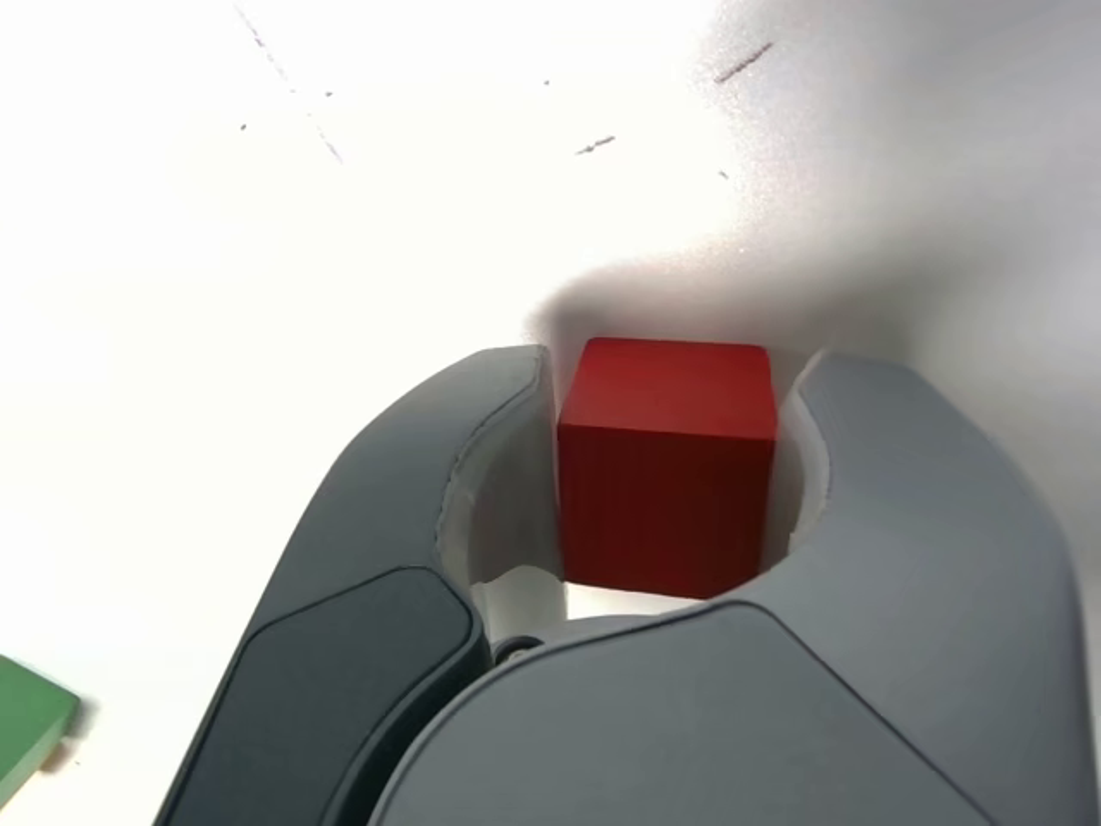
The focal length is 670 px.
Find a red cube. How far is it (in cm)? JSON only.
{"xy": [668, 465], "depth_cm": 11.4}
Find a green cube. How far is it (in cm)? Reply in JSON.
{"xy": [28, 723], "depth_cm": 27.6}
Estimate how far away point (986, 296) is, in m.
0.129
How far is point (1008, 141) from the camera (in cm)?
11.5
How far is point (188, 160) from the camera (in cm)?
15.1
